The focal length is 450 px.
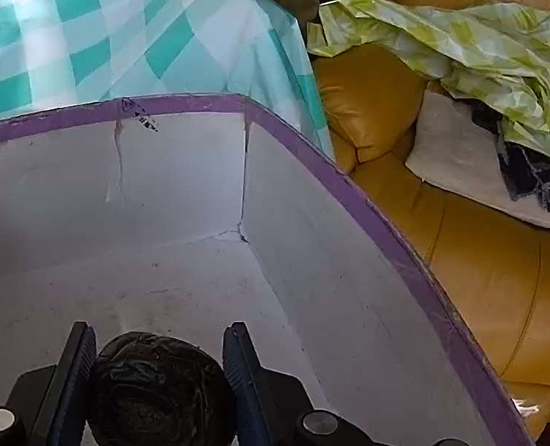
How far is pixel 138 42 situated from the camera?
43.4 cm

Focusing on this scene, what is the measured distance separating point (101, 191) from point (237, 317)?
4.95 inches

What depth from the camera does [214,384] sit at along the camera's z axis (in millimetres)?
99

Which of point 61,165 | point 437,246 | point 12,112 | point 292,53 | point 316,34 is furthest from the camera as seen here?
point 316,34

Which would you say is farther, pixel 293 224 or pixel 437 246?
pixel 437 246

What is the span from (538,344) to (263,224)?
26.83 inches

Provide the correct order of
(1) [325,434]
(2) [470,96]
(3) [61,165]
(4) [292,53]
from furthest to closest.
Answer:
1. (2) [470,96]
2. (4) [292,53]
3. (3) [61,165]
4. (1) [325,434]

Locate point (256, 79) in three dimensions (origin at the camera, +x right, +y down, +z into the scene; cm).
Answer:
(-1.0, -10.5, 32.2)

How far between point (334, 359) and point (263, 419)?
0.17 metres

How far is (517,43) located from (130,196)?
930 millimetres

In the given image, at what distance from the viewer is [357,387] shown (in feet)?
0.75

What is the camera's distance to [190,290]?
11.94 inches

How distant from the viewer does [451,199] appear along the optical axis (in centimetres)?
83.0

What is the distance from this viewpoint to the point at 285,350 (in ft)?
0.92

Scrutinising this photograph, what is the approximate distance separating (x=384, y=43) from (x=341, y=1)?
0.604 feet

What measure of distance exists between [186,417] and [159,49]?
0.37 m

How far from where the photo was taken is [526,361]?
2.392ft

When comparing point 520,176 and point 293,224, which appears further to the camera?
point 520,176

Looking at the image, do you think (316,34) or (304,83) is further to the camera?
(316,34)

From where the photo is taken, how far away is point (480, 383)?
0.487ft

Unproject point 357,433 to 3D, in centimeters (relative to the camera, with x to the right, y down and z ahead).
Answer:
(1.8, 4.0, 8.0)

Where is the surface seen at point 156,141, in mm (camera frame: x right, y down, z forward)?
(-77, -54, 288)

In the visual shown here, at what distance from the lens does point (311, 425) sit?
80 millimetres
